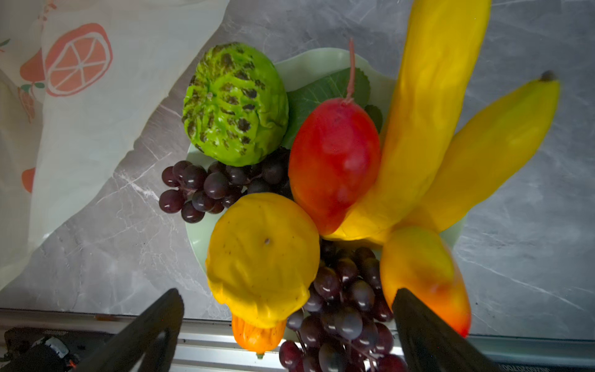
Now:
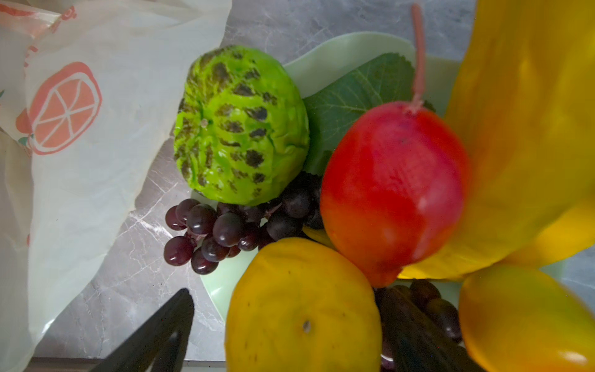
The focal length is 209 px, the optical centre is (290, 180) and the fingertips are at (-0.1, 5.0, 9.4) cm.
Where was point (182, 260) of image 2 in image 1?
[174, 209]
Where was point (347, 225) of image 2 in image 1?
[302, 179]
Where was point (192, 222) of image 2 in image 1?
[187, 177]
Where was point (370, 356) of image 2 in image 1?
[308, 264]
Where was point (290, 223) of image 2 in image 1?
[266, 187]
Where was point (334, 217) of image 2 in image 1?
[295, 174]
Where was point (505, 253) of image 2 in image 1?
[406, 212]
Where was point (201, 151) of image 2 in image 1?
[205, 115]
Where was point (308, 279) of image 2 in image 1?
[272, 212]
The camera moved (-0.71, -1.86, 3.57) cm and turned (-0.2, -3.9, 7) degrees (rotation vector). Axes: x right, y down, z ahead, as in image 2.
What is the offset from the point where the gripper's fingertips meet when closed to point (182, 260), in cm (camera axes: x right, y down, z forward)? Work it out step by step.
In image 1: (174, 209)
Lens distortion: small
Corrected for the turn = (174, 209) rotated by (0.2, 3.9, -7) degrees = (196, 220)
Parallax in y = 220 − 260 = -40 px
Pixels from centre = 220 − 180 = 40 px
Depth = (focal length × move down − pixels from centre × move ahead) / parallax = (209 × (-1.86) − 40 × 3.57) / (-40) = (-388.74 − 142.8) / (-40) = -531.54 / (-40) = 13.3 cm
Right of the camera ≈ -6.9 cm
Down from the camera ≈ 4.8 cm
Offset = (right, down, depth) − fingertips = (-6.9, 4.8, 13.3) − (-0.1, 5.0, 9.4) = (-6.8, -0.2, 3.9) cm
Is that point where the fingertips would close? no
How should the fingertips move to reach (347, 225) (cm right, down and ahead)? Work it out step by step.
In image 1: (302, 179)
Lens distortion: small
Corrected for the turn = (302, 179) rotated by (0.2, 3.9, -7) degrees = (316, 176)
Parallax in y = 176 − 225 = -49 px
Pixels from centre = 176 − 180 = -4 px
Depth = (focal length × move down − pixels from centre × move ahead) / parallax = (209 × (-1.86) − (-4) × 3.57) / (-49) = (-388.74 − (-14.28)) / (-49) = -374.46 / (-49) = 7.6 cm
Right of the camera = (x − centre x) × depth / focal length = (347 − 290) × 7.6 / 209 = 2.1 cm
Down from the camera = (y − centre y) × depth / focal length = (225 − 180) × 7.6 / 209 = 1.6 cm
Offset = (right, down, depth) − fingertips = (2.1, 1.6, 7.6) − (-0.1, 5.0, 9.4) = (2.2, -3.4, -1.8) cm
Is that point where the fingertips would close? no
